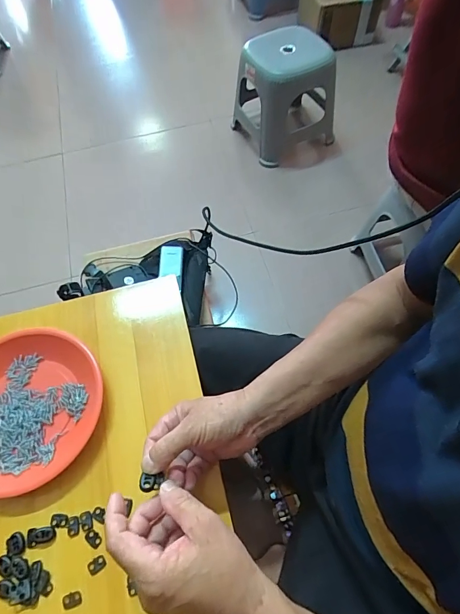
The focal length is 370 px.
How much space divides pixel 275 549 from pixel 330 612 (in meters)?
0.365

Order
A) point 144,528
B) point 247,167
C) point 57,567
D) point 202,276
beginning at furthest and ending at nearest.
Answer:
point 247,167 > point 202,276 > point 57,567 > point 144,528

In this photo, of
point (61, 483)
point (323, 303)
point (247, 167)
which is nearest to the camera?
point (61, 483)

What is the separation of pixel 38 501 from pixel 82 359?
0.165m

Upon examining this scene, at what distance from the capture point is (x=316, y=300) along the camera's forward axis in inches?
47.64

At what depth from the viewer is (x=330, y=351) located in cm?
39.4

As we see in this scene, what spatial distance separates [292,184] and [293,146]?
0.136 meters

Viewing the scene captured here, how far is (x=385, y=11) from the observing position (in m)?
1.869

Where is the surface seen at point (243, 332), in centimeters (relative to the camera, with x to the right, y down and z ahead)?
(2.0, 4.0, 56.4)

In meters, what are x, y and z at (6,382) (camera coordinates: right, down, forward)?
(-0.291, 0.099, 0.479)

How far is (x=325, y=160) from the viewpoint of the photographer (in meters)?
1.470

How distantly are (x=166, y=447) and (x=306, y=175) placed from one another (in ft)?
4.369

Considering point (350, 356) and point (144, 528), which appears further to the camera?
point (350, 356)

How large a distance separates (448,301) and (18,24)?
264.5 cm

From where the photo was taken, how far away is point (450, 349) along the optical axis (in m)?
0.291

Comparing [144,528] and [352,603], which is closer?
[144,528]

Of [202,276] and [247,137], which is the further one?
[247,137]

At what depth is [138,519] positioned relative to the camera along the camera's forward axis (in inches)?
13.06

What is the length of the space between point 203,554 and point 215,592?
26mm

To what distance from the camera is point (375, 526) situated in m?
0.356

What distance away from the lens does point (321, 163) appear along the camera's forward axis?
1448 millimetres

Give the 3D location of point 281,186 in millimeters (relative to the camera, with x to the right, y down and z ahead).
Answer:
(203, -474, 1454)

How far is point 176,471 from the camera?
377 mm
